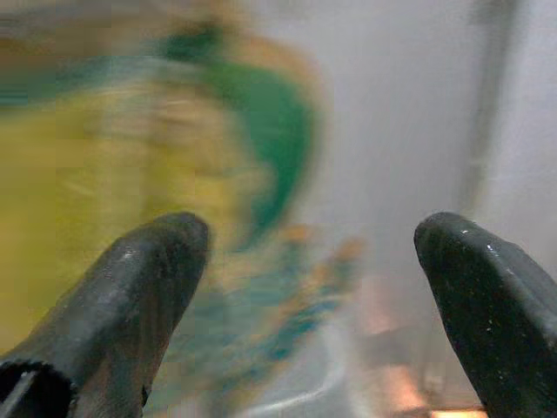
- Checking: how far is the spot at pixel [439, 279] from my camera right now in millimeters?
- The camera is 89mm from the spot at pixel [439, 279].
- Could you figure out which of the spot at pixel [521, 77] and the spot at pixel [149, 335] is farther away?
- The spot at pixel [521, 77] is farther.
- Order the spot at pixel [518, 312] and the spot at pixel [207, 244] by distance to the camera: which is closest?
- The spot at pixel [518, 312] is nearer the lens.
- Report the depth value at the spot at pixel [487, 374]. Use millimeters.
- Looks like 71mm.
